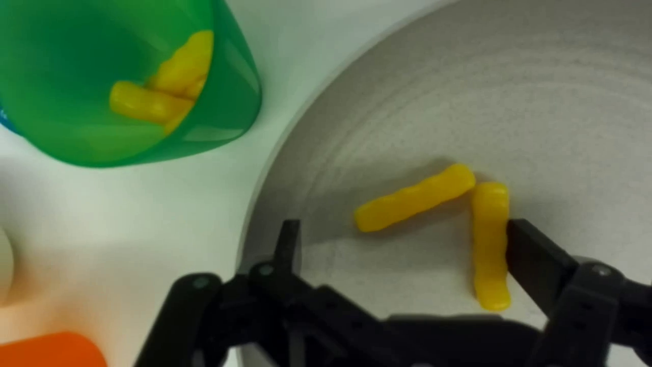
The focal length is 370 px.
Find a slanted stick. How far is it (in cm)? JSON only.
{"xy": [415, 199], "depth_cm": 16.2}
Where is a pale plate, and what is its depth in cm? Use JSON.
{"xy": [560, 128], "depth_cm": 16.0}
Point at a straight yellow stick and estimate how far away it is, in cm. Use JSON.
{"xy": [491, 245], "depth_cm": 15.9}
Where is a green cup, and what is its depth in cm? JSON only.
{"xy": [229, 96], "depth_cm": 12.8}
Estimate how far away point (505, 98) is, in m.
0.163
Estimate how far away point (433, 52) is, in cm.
15.4
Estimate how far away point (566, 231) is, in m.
0.161
